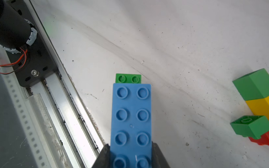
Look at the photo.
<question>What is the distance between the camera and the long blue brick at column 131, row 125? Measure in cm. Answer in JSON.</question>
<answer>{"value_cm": 8.5}</answer>
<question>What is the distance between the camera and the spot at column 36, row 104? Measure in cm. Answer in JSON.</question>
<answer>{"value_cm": 19.5}</answer>
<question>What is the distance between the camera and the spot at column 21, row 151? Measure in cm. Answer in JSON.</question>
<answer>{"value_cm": 17.3}</answer>
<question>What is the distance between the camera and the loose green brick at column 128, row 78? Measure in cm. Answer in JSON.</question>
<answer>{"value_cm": 13.2}</answer>
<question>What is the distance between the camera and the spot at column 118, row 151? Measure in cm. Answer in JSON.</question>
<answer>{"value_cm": 8.1}</answer>
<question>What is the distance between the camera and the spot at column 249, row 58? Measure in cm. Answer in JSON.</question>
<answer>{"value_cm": 23.6}</answer>
